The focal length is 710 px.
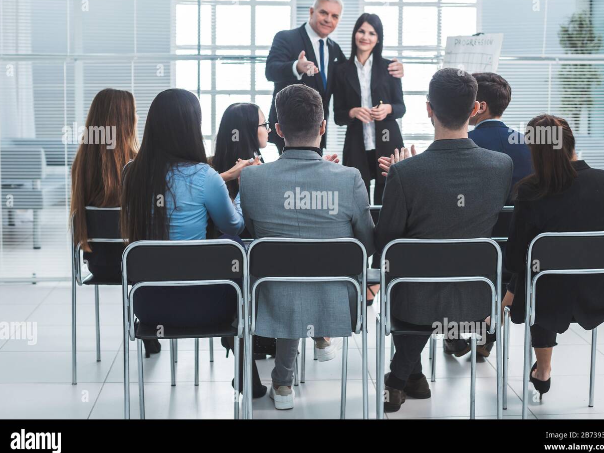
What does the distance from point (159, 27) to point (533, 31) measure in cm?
263

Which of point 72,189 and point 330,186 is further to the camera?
point 72,189

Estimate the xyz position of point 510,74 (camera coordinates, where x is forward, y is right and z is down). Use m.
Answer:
(5.03, 1.49, -1.09)

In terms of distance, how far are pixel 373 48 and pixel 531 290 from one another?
2.04 m

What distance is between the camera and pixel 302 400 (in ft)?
9.81

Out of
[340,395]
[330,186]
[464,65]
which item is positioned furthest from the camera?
[464,65]

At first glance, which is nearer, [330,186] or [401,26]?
[330,186]

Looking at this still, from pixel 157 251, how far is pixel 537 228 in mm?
1404

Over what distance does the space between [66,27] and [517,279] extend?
3.60m

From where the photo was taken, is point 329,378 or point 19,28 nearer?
point 329,378

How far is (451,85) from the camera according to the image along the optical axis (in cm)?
253

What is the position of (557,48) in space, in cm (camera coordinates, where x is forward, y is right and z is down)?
(498, 181, -126)

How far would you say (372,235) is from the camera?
255 cm

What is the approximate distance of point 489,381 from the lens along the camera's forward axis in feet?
10.5

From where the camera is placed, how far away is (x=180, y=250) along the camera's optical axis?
227 cm

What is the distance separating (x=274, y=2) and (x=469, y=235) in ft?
10.1

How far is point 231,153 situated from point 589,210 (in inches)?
58.0

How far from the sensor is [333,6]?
13.3 ft

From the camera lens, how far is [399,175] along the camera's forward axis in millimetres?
2464

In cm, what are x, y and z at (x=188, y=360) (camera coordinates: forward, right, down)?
(353, -57, 67)

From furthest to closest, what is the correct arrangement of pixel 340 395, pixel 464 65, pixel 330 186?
pixel 464 65 → pixel 340 395 → pixel 330 186

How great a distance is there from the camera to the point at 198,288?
2.48 metres

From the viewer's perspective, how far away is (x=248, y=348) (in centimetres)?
244
